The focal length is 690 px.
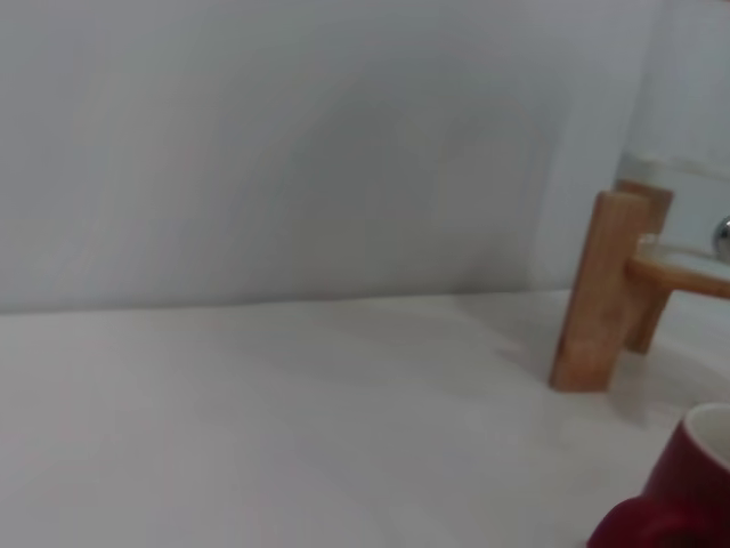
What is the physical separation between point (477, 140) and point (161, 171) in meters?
0.282

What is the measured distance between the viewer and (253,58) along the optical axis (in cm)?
49.7

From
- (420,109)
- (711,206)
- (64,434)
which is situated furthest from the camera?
(420,109)

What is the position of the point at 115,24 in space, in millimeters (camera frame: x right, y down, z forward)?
(-154, -161, 448)

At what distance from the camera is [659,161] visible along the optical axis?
468 millimetres

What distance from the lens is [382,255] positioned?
617 mm

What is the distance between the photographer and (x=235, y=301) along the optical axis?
560mm

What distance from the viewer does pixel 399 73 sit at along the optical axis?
0.558 m

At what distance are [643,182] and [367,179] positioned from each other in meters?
0.214

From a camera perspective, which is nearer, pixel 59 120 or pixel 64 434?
pixel 64 434

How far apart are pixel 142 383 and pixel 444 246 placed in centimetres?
33.2

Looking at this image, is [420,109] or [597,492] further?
[420,109]

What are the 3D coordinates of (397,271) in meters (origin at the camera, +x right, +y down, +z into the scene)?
(0.037, -0.005, 0.632)

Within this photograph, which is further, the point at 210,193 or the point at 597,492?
the point at 210,193

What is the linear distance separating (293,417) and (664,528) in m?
0.212

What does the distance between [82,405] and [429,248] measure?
0.356 m

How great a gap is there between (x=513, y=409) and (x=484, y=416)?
0.027 metres

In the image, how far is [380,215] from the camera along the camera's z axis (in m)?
0.600

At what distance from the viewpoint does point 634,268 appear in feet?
1.517

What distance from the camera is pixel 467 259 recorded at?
2.197 feet

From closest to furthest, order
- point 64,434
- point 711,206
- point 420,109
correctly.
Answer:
point 64,434 → point 711,206 → point 420,109

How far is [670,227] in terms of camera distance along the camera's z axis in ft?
1.511

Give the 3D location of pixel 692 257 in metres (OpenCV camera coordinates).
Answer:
(0.216, -0.013, 0.452)
